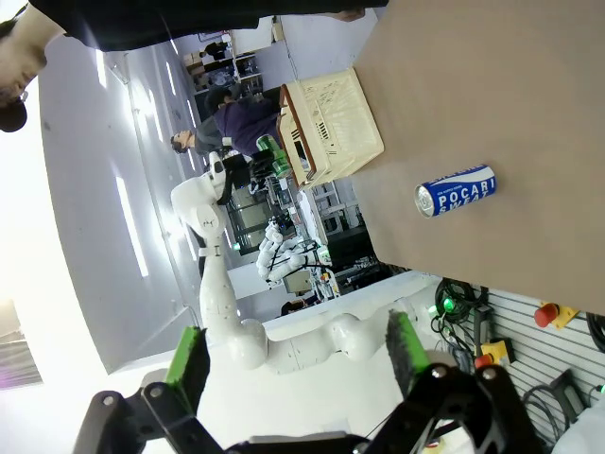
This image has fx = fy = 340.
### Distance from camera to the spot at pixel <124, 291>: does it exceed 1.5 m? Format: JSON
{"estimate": true}

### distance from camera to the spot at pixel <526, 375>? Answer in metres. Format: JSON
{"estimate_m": 0.69}

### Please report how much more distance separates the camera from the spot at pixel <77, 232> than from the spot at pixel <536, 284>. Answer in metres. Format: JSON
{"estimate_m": 1.66}

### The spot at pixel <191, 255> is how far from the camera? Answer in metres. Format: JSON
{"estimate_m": 4.86}

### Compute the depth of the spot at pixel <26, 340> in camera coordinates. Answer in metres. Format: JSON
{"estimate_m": 1.79}

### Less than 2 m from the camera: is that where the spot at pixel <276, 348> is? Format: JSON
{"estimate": true}

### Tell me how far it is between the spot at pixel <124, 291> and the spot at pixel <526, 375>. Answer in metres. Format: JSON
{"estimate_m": 2.82}

